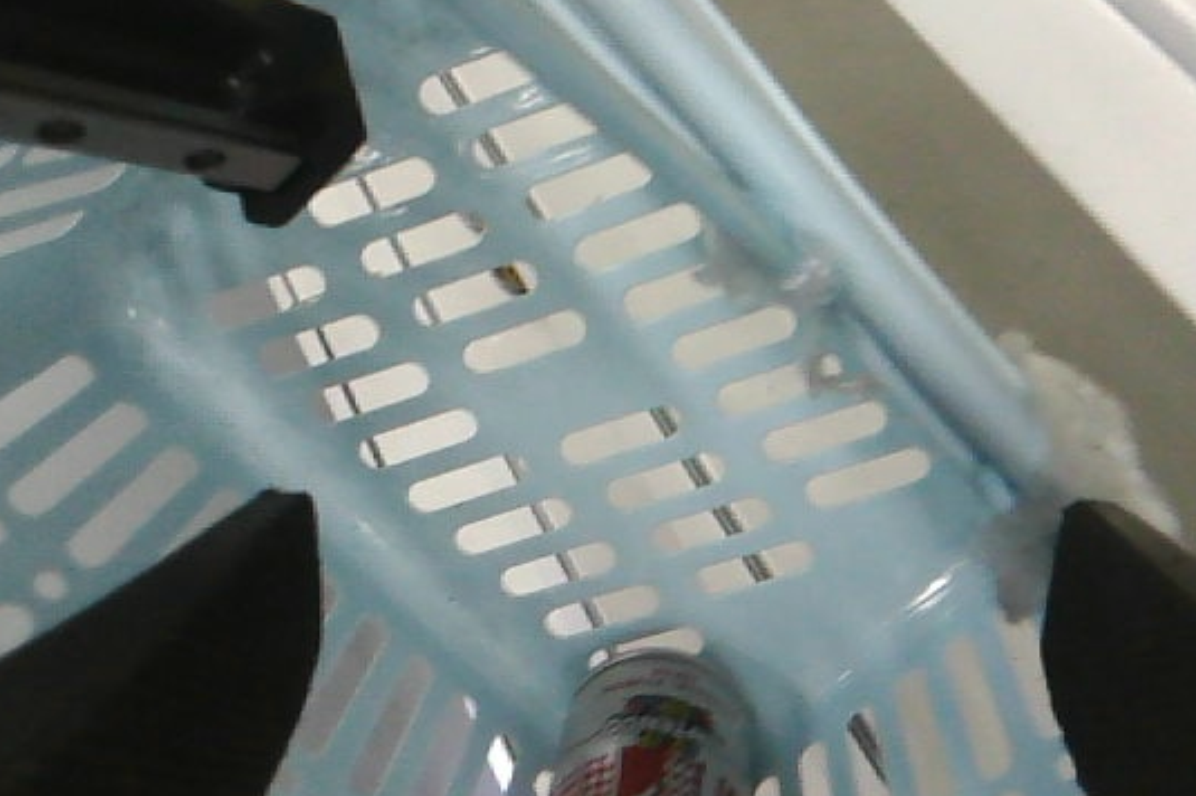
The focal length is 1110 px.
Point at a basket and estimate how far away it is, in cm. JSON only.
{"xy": [539, 336], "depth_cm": 30.6}
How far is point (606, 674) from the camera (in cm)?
32.4
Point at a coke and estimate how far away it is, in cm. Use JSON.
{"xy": [640, 783], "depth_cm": 29.4}
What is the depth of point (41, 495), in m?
0.270
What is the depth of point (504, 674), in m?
0.336
